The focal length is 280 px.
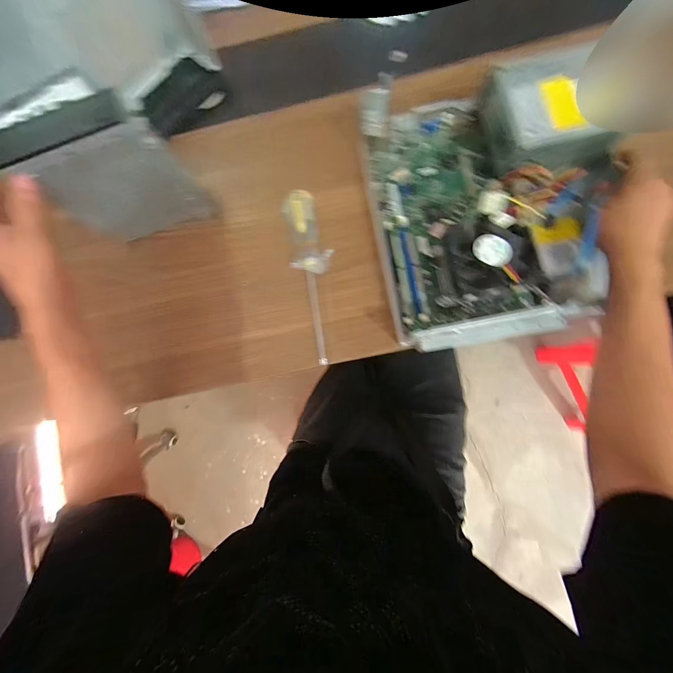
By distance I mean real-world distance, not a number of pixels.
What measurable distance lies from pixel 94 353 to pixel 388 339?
1.207 feet

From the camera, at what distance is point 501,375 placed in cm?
105.6

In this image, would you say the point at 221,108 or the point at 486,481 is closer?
the point at 221,108

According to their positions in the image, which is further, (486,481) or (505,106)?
(486,481)

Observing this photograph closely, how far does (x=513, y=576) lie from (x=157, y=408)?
4.545ft

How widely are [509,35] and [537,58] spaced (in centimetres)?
27.0

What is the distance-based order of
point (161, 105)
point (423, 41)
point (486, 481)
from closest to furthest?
point (161, 105) < point (423, 41) < point (486, 481)

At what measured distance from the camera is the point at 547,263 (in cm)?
40.3

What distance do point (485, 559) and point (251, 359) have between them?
1118mm

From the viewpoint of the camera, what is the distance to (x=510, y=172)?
0.38 meters

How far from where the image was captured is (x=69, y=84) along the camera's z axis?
38.7 cm

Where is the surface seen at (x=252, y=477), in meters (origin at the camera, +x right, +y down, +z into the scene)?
(-0.319, 0.535, 1.069)

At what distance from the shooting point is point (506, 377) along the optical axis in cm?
105.3

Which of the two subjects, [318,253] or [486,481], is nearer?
[318,253]

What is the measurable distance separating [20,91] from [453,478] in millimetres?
819

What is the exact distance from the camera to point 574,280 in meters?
0.40

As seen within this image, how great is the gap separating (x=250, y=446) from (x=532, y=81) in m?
1.19

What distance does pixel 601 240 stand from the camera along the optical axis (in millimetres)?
358

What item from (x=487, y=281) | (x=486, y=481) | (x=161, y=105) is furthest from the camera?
(x=486, y=481)

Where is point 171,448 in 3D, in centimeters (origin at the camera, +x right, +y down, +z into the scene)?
(-63.4, 43.0, 108.4)

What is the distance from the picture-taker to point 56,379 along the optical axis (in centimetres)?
29.7

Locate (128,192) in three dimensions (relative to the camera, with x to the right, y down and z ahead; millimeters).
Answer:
(-259, -180, 352)

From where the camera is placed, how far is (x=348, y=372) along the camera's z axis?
20.27 inches
